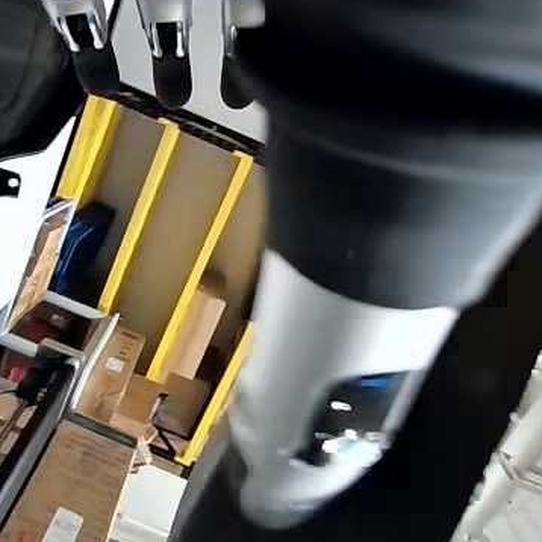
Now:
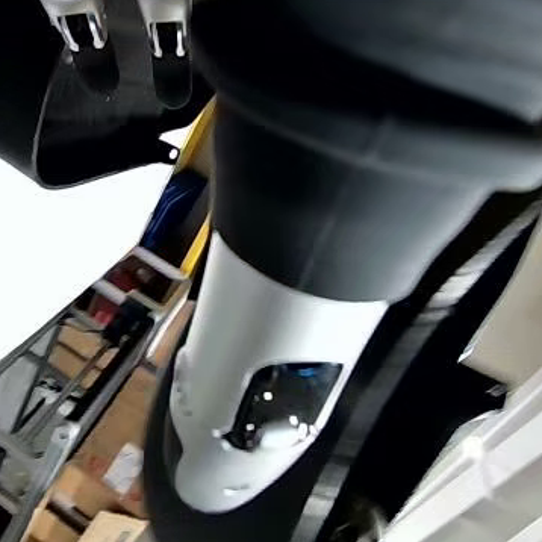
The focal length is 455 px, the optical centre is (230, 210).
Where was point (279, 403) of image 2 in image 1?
moved
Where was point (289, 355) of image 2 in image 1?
moved
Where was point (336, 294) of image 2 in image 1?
moved
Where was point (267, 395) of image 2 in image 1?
moved
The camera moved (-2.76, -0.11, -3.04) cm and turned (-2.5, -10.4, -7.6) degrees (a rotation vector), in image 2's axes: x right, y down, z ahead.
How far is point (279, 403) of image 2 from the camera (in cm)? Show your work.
Same point in image 1: it moved, so can't triangulate
Depth by eye ≈ 12.0 cm
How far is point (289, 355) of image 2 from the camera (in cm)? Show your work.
Same point in image 1: it moved, so can't triangulate
Depth by eye ≈ 10.9 cm
